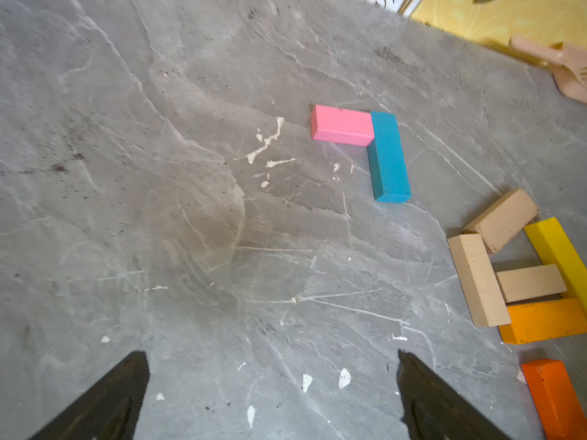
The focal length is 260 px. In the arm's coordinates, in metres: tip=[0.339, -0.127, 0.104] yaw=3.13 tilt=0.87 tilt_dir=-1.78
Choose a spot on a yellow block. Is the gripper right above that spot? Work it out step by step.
Yellow block: pixel (565, 266)
Spot straight below the gripper: (237, 350)
Error right in the picture ~ 0.315 m
Error up in the picture ~ 0.065 m
Picture right, in the arm's axes = (cos(yaw), sin(yaw)) = (cos(3.13), sin(3.13)) = (-1.000, 0.012)
Picture up, in the arm's axes = (-sin(yaw), cos(yaw)) = (-0.012, -1.000)
Move = error right * picture right + error up * picture up = 0.315 * (-1.000, 0.012) + 0.065 * (-0.012, -1.000) = (-0.316, -0.061) m
New position = tip + move = (0.339, -0.127) + (-0.316, -0.061) = (0.023, -0.188) m
Length of the move = sqrt((-0.316)**2 + (-0.061)**2) = 0.322 m
Lined up (within 0.02 m)? 0.322 >= 0.02, so no
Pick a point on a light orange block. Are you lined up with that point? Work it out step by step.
Light orange block: pixel (544, 319)
Spot straight below the gripper: (237, 350)
Error right in the picture ~ 0.269 m
Error up in the picture ~ 0.018 m
Picture right, in the arm's axes = (cos(yaw), sin(yaw)) = (cos(3.13), sin(3.13)) = (-1.000, 0.012)
Picture up, in the arm's axes = (-sin(yaw), cos(yaw)) = (-0.012, -1.000)
Move = error right * picture right + error up * picture up = 0.269 * (-1.000, 0.012) + 0.018 * (-0.012, -1.000) = (-0.269, -0.015) m
New position = tip + move = (0.339, -0.127) + (-0.269, -0.015) = (0.070, -0.142) m
Length of the move = sqrt((-0.269)**2 + (-0.015)**2) = 0.269 m
Lined up (within 0.02 m)? 0.269 >= 0.02, so no
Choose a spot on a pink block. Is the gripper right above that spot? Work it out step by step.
Pink block: pixel (341, 125)
Spot straight below the gripper: (237, 350)
Error right in the picture ~ 0.092 m
Error up in the picture ~ 0.184 m
Picture right, in the arm's axes = (cos(yaw), sin(yaw)) = (cos(3.13), sin(3.13)) = (-1.000, 0.012)
Picture up, in the arm's axes = (-sin(yaw), cos(yaw)) = (-0.012, -1.000)
Move = error right * picture right + error up * picture up = 0.092 * (-1.000, 0.012) + 0.184 * (-0.012, -1.000) = (-0.094, -0.183) m
New position = tip + move = (0.339, -0.127) + (-0.094, -0.183) = (0.245, -0.310) m
Length of the move = sqrt((-0.094)**2 + (-0.183)**2) = 0.206 m
Lined up (within 0.02 m)? 0.206 >= 0.02, so no
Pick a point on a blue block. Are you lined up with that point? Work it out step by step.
Blue block: pixel (389, 157)
Spot straight below the gripper: (237, 350)
Error right in the picture ~ 0.138 m
Error up in the picture ~ 0.158 m
Picture right, in the arm's axes = (cos(yaw), sin(yaw)) = (cos(3.13), sin(3.13)) = (-1.000, 0.012)
Picture up, in the arm's axes = (-sin(yaw), cos(yaw)) = (-0.012, -1.000)
Move = error right * picture right + error up * picture up = 0.138 * (-1.000, 0.012) + 0.158 * (-0.012, -1.000) = (-0.140, -0.156) m
New position = tip + move = (0.339, -0.127) + (-0.140, -0.156) = (0.199, -0.283) m
Length of the move = sqrt((-0.140)**2 + (-0.156)**2) = 0.210 m
Lined up (within 0.02 m)? 0.210 >= 0.02, so no
